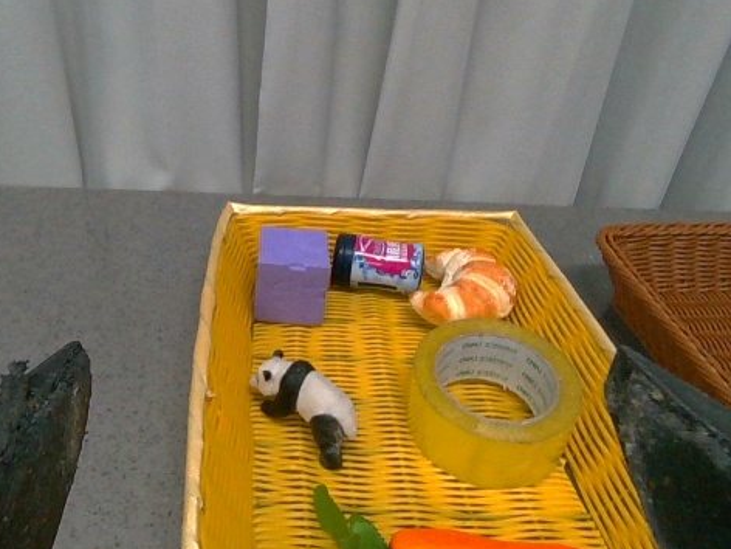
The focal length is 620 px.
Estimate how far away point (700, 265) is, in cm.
59.2
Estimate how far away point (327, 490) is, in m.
0.361
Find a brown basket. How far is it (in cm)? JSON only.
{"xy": [697, 286], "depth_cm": 59.4}
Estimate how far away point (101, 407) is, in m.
0.445
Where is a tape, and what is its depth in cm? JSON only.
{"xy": [494, 453], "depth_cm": 38.0}
